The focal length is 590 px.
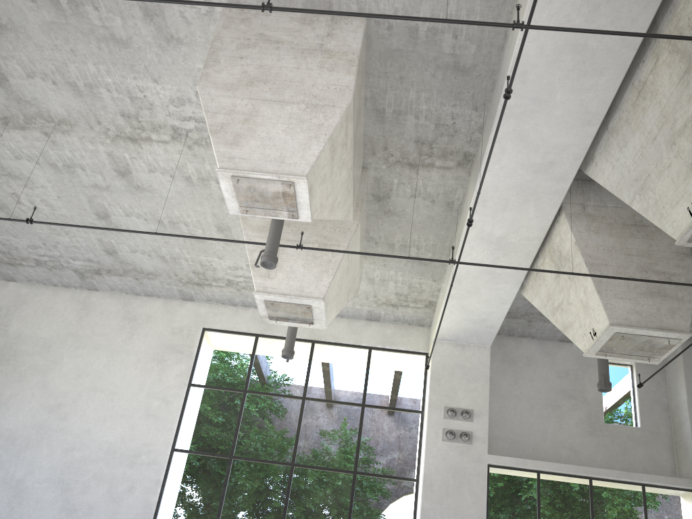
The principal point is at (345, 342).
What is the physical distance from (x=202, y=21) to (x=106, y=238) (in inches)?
267

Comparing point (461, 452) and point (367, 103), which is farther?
point (461, 452)

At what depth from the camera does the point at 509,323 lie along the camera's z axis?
14851 mm

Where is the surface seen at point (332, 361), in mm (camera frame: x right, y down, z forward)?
(-703, 971, 30101)

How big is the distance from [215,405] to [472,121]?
25215 mm

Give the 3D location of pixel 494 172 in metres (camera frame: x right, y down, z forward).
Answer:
(2.28, -2.60, 9.12)

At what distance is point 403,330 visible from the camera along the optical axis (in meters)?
15.6

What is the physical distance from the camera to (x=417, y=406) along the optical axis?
35537 mm

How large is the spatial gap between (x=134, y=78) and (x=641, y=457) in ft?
43.6

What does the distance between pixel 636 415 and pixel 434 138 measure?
30.1ft

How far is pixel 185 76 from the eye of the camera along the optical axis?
361 inches

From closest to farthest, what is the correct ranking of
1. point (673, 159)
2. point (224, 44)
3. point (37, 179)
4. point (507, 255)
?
point (673, 159), point (224, 44), point (507, 255), point (37, 179)

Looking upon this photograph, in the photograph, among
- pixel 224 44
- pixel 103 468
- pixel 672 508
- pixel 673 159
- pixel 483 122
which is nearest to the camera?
pixel 673 159

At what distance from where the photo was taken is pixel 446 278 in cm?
1276

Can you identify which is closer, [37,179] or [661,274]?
[661,274]

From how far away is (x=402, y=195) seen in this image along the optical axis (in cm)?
1102

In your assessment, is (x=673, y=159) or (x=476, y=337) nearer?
(x=673, y=159)

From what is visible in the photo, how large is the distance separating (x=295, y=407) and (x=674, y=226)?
27.2 m

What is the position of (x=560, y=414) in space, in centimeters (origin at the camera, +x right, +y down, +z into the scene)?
(525, 178, 1453)

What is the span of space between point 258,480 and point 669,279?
20.0m

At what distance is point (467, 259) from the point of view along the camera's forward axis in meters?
11.3

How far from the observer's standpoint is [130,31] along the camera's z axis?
856 cm

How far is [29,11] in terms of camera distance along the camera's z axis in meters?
8.47
